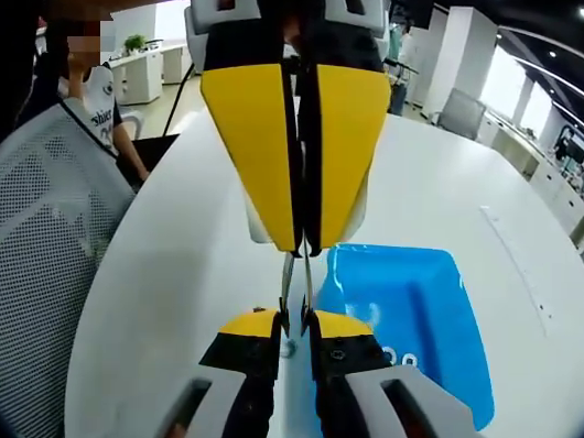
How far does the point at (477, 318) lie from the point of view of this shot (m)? Roughly 0.184 m from the viewpoint.
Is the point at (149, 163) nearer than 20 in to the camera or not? No
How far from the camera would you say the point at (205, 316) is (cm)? I'd estimate 16.9 cm.
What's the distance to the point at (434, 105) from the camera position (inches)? I'd estimate 124.7 in.
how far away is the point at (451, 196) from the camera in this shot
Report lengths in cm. The point at (451, 196) sits about 35.3 cm away.
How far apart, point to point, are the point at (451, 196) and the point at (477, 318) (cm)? The distance is about 24.4 cm.
